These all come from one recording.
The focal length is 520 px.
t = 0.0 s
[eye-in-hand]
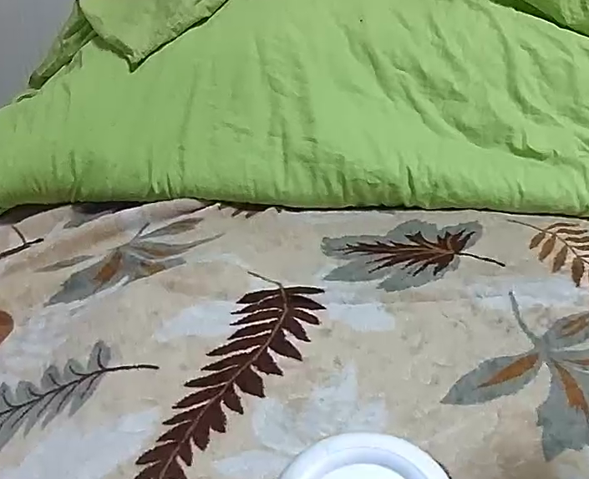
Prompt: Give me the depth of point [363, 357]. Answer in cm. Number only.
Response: 30.8

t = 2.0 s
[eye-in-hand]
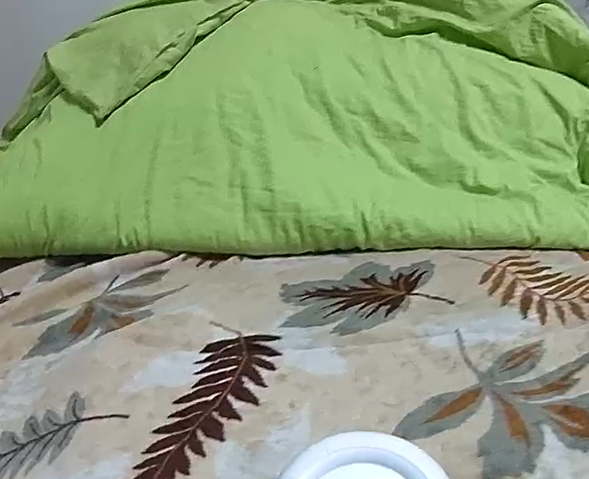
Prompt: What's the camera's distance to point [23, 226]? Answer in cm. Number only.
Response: 57.4

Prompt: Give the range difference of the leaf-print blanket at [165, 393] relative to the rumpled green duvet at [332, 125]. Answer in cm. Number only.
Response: -29.8

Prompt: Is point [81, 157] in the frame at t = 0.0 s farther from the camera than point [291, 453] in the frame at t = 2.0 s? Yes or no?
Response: yes

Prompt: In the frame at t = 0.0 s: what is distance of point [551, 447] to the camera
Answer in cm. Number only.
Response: 22.3

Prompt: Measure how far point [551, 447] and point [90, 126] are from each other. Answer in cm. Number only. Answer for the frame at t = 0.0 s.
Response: 56.5

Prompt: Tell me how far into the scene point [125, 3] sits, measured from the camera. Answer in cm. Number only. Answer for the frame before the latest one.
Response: 64.7

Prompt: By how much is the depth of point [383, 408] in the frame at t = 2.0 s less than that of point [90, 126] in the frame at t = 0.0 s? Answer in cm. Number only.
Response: 25.6

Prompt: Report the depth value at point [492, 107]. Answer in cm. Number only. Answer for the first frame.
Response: 57.8

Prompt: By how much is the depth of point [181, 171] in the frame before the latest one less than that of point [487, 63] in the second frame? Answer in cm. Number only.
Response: 14.5

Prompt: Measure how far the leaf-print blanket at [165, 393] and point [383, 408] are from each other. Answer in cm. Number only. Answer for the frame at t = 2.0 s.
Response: 15.1

